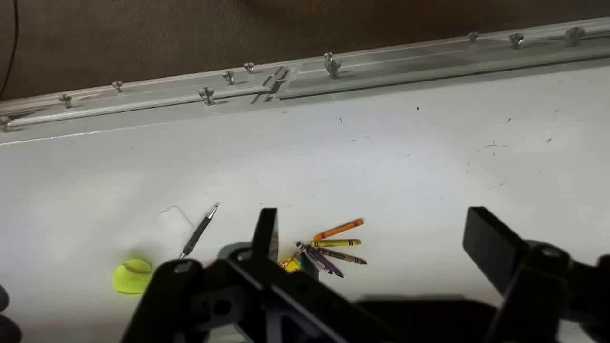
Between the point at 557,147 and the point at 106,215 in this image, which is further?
the point at 106,215

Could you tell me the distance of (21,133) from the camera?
1.870ft

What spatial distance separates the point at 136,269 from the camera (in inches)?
23.43

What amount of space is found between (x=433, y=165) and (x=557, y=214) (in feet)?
0.75

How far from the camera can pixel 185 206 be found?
585 millimetres

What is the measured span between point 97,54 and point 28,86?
0.35m

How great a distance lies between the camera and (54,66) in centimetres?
141.1

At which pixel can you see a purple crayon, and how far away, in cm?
(326, 261), 61.6 cm

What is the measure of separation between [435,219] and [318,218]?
19.4 cm

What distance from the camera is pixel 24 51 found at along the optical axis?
138.4cm

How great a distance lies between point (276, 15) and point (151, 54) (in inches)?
20.40

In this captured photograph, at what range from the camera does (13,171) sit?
572mm

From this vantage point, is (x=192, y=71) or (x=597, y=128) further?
(x=192, y=71)

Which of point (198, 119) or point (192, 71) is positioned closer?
point (198, 119)

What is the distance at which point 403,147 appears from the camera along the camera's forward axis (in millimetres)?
535

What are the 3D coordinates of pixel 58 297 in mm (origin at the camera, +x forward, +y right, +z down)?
(676, -480, 239)

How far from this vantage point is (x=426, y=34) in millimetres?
1302

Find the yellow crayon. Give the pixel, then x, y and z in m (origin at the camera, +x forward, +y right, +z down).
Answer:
(336, 242), at (0.599, 0.051, 0.118)

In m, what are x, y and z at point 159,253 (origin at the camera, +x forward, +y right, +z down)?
(0.625, -0.263, 0.142)
